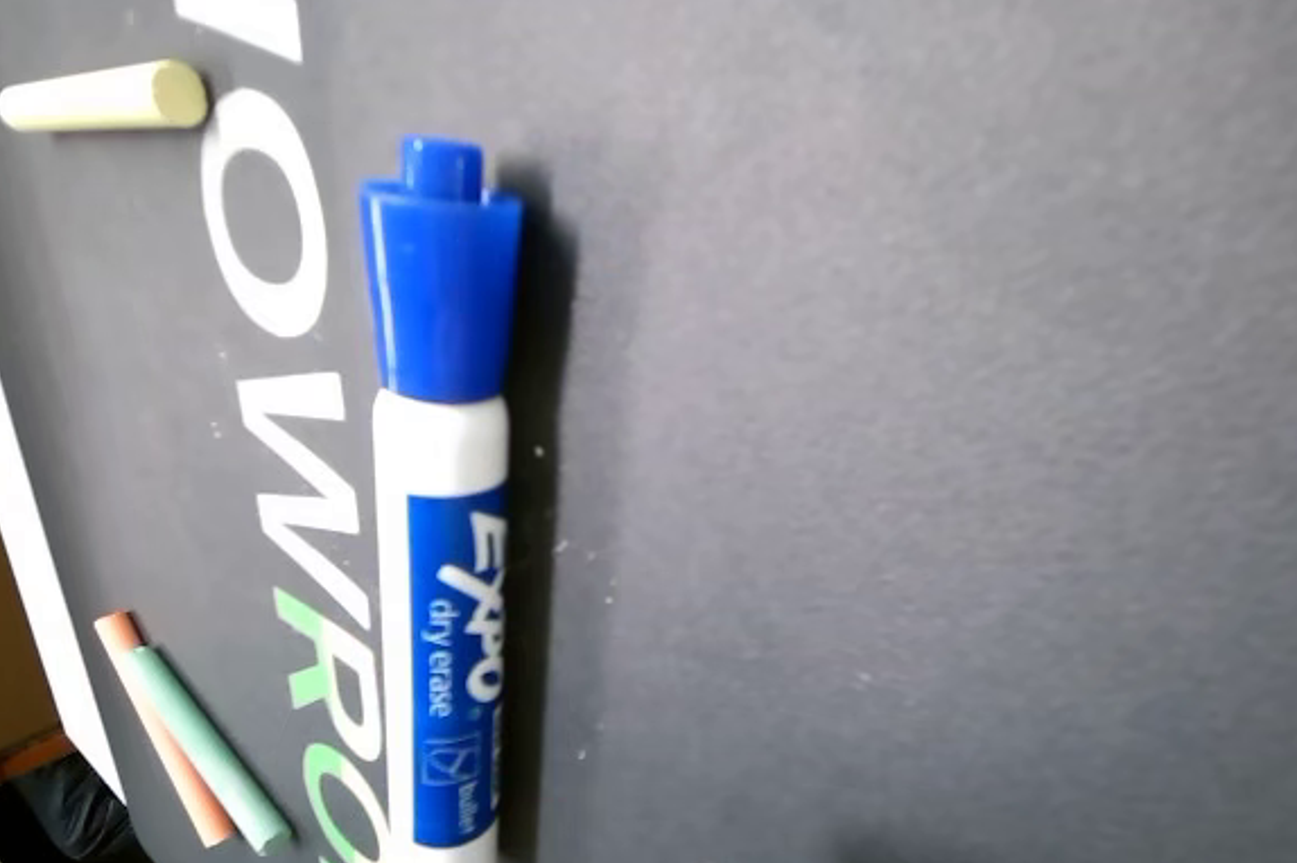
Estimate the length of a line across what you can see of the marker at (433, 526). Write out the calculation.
True size ~ 1.6 cm
Edges: (378, 526), (505, 526)
Size in pixels = 505 - 378 = 127 px
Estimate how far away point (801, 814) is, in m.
0.096
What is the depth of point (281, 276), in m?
0.132
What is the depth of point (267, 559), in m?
0.171
